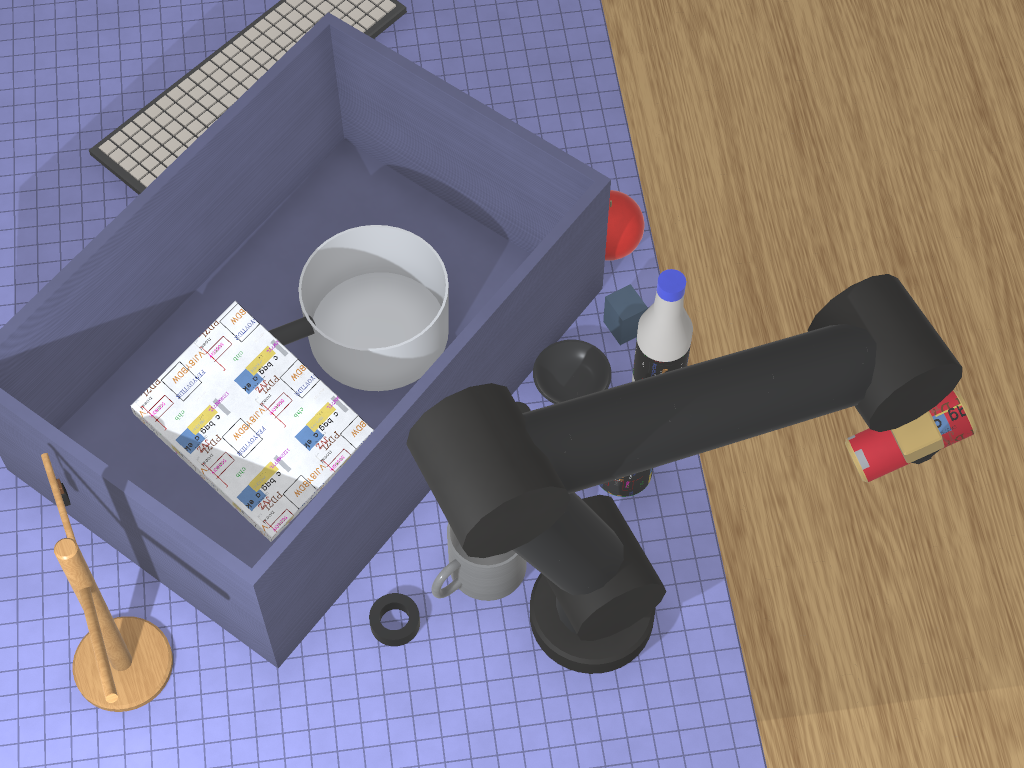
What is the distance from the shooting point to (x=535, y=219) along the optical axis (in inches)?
84.92

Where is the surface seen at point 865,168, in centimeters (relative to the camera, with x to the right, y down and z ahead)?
(63.0, -38.4, 328.4)

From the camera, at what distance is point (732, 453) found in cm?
299.8

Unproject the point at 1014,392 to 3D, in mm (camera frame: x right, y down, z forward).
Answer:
(833, 14, 3055)

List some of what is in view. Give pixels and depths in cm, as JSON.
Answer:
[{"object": "bowl", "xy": [571, 370], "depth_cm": 214.4}, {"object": "box", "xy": [252, 420], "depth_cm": 194.4}]

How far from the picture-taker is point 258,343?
195.9 centimetres

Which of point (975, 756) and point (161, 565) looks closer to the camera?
point (161, 565)

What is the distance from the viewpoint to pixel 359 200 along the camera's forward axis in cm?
226.5

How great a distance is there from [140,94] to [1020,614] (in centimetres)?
154.2

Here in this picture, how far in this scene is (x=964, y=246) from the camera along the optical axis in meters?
3.20

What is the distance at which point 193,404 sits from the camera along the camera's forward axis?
1.94 meters

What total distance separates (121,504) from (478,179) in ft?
1.95

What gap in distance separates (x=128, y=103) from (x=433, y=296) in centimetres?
49.3

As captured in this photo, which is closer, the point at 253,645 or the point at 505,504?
the point at 505,504

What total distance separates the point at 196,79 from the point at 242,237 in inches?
9.89

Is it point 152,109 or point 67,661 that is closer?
point 67,661

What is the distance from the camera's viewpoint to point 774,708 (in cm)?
278.1

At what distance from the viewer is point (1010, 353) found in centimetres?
309.2
